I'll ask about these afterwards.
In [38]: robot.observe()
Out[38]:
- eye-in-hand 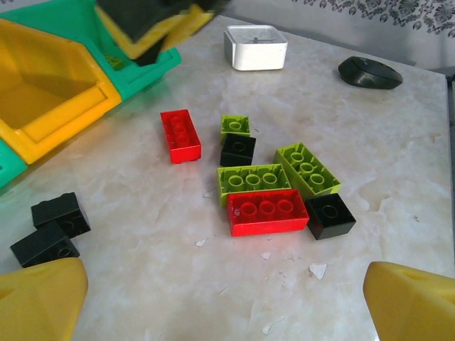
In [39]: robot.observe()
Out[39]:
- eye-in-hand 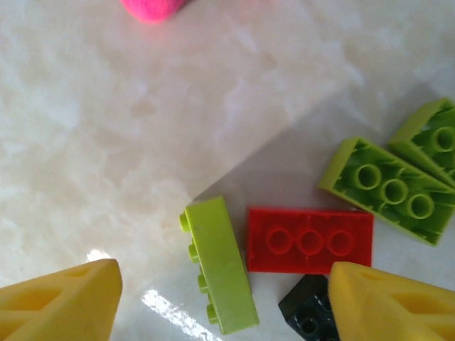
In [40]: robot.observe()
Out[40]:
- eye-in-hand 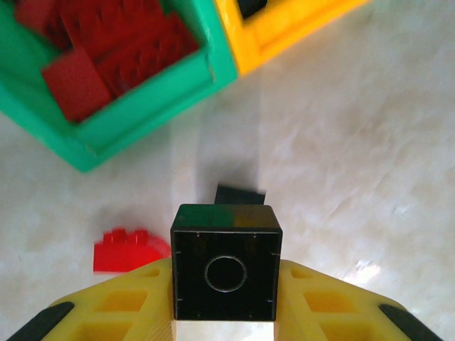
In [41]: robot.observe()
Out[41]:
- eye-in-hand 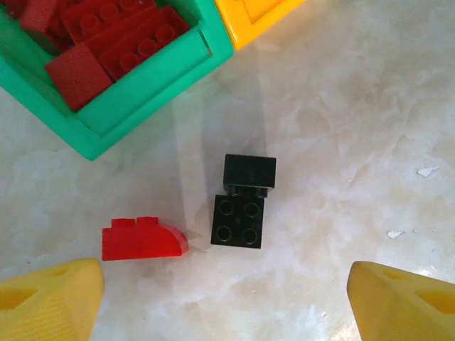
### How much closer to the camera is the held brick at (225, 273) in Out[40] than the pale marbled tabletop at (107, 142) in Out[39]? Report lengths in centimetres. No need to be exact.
8

